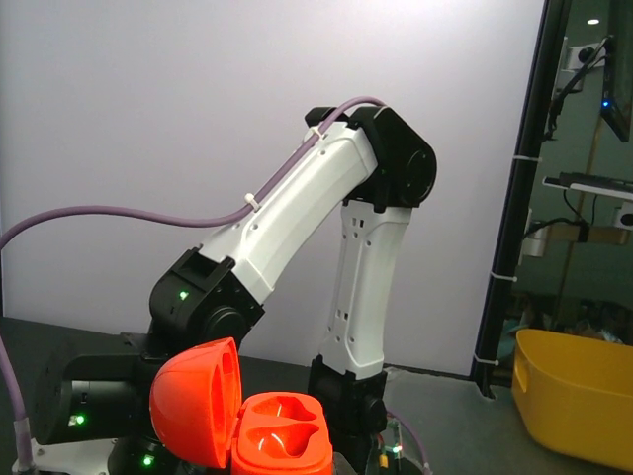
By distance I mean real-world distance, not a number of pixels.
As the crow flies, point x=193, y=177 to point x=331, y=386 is 51.0 centimetres.
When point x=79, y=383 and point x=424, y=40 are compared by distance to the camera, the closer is point x=79, y=383.
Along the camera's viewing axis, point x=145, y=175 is 82.9 centimetres out.
